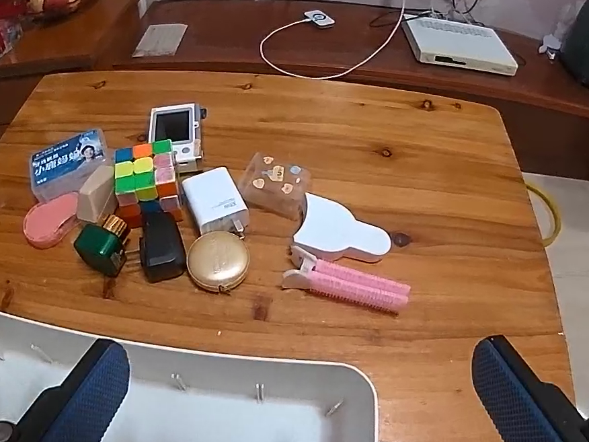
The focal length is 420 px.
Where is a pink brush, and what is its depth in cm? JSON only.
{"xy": [316, 275], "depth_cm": 32.8}
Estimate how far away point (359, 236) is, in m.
0.357
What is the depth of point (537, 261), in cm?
37.8
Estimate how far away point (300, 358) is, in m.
0.310
